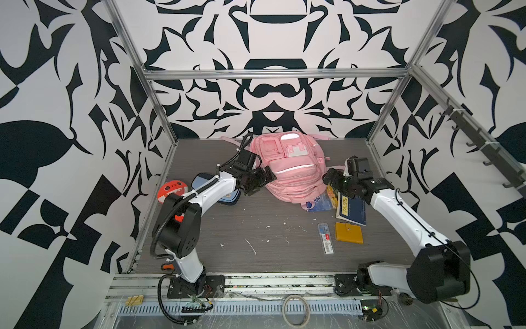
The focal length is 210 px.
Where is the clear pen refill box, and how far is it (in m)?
(325, 237), 0.857 m
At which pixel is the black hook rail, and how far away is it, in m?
(479, 138), 0.614 m
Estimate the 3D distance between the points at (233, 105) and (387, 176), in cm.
92.6
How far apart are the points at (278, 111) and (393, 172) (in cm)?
68.8
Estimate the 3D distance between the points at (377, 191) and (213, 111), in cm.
89.2
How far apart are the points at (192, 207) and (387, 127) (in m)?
1.115
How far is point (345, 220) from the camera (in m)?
0.909
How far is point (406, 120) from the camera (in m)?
0.982
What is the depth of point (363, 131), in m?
1.264
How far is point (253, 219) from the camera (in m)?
0.927
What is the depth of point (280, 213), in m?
0.941
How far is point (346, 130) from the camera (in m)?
1.261
